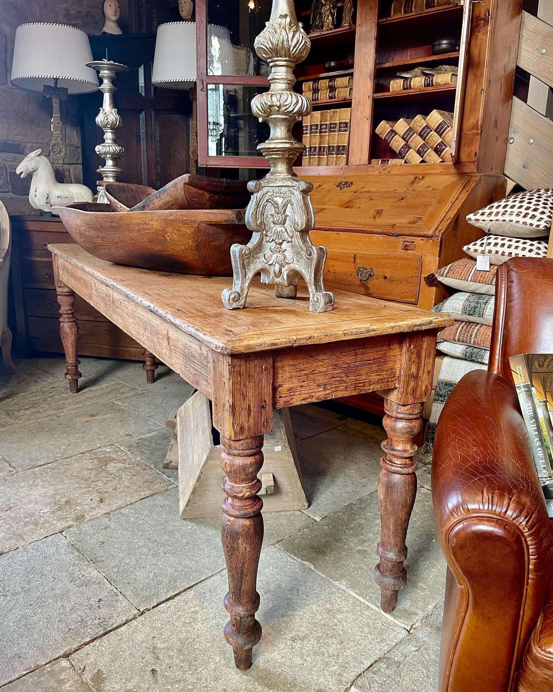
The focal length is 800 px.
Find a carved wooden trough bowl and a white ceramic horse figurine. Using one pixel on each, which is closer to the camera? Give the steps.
Carved wooden trough bowl: at (159, 237), depth ≈ 256.4 cm
White ceramic horse figurine: at (49, 185), depth ≈ 414.8 cm
Compare the depths: 256.4 < 414.8
Closer to the camera: carved wooden trough bowl
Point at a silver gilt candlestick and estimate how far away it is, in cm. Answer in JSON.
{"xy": [108, 123], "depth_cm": 397.3}
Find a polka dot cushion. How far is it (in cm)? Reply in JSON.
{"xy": [506, 248], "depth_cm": 301.1}
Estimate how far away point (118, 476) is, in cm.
300.0
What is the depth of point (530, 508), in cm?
182.8
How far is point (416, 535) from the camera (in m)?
2.68
